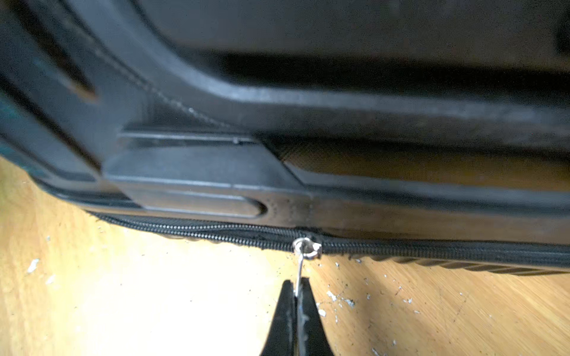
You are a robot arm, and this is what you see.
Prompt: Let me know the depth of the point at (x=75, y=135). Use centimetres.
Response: around 6.3 centimetres

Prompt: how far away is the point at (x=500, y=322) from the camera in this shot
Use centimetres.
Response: around 16.8 centimetres

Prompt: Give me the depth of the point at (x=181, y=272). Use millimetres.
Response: around 183 millimetres

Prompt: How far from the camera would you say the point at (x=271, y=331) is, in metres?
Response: around 0.064 metres

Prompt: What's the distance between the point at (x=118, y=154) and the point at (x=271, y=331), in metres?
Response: around 0.073 metres

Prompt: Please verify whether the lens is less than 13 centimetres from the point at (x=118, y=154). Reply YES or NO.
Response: YES

